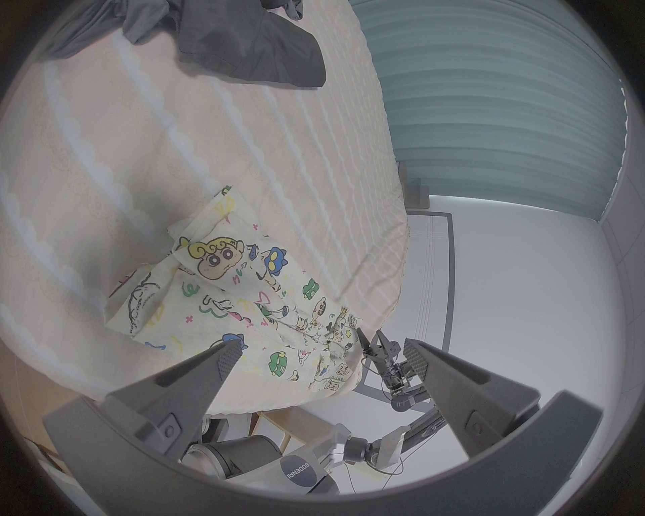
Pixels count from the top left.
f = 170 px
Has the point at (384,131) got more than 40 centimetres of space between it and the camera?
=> Yep.
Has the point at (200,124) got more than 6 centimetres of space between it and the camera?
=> Yep.
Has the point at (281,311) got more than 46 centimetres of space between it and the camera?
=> Nope.
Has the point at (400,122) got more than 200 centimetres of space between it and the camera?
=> Nope.
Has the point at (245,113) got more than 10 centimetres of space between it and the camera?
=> Yep.
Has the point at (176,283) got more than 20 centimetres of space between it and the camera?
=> Nope.
